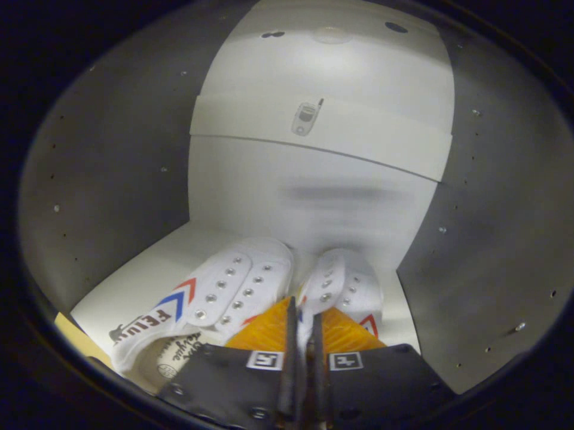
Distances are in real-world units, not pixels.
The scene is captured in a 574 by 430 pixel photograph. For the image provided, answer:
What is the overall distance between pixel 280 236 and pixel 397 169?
0.19m

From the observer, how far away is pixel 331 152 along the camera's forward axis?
0.22 meters

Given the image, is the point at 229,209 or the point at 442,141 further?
the point at 229,209

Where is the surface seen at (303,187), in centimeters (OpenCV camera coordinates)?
(2.0, -4.0, 24.5)

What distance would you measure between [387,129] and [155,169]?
0.30m

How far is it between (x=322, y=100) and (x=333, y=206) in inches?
6.20

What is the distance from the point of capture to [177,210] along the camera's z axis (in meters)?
0.28

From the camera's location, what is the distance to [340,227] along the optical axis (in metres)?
0.25

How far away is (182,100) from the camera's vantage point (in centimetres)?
20.3

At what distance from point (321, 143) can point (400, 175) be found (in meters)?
0.11

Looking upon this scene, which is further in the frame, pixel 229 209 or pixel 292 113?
pixel 229 209

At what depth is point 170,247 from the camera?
9.16 inches

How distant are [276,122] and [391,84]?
0.521 ft

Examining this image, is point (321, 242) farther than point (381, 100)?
Yes

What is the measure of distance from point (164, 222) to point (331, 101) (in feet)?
0.97

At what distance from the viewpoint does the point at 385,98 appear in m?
0.17

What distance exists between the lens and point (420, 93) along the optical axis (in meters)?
0.15

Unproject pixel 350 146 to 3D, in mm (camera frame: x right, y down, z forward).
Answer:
(72, -95, 210)

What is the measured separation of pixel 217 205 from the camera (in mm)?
288

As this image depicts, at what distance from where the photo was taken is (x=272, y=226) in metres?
0.28

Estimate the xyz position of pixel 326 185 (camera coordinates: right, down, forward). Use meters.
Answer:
(0.048, -0.042, 0.236)
